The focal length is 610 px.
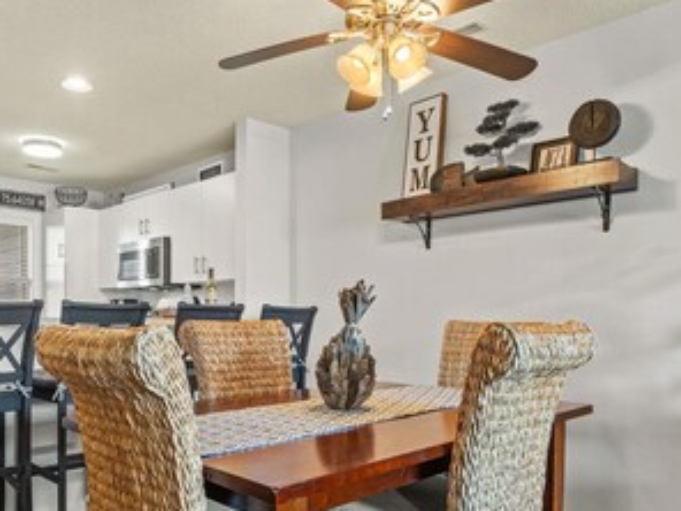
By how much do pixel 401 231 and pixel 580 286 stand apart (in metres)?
1.09

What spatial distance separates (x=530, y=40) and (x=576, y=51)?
22cm

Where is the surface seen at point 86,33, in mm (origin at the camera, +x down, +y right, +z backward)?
(-1025, -1204, -2873)

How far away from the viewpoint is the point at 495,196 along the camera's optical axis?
307cm

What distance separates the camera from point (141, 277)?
499 cm

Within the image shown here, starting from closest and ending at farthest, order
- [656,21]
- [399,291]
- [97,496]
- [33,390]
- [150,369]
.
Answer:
1. [150,369]
2. [97,496]
3. [33,390]
4. [656,21]
5. [399,291]

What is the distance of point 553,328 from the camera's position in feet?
4.85

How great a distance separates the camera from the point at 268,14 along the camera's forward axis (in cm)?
279

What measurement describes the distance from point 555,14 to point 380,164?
1.26m

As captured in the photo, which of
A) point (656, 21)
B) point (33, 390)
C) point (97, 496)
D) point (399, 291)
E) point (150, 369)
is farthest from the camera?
point (399, 291)

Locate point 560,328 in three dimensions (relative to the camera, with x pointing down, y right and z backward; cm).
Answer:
(18, 50, -150)

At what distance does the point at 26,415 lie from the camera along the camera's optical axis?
90.2 inches

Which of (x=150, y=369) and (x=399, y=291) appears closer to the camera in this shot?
(x=150, y=369)

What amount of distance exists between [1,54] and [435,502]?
2936 mm

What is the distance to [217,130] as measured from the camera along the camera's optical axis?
4.41m

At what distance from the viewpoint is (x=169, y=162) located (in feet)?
17.1

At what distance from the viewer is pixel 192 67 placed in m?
3.32

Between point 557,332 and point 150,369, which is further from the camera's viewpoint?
point 557,332

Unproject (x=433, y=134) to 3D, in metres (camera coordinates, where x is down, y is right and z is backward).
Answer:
(-0.65, 0.49, -3.63)

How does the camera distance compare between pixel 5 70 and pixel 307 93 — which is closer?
pixel 5 70

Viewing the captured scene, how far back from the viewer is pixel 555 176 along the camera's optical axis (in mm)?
2905

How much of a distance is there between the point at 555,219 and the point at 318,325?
1.67 metres

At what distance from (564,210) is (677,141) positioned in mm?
515
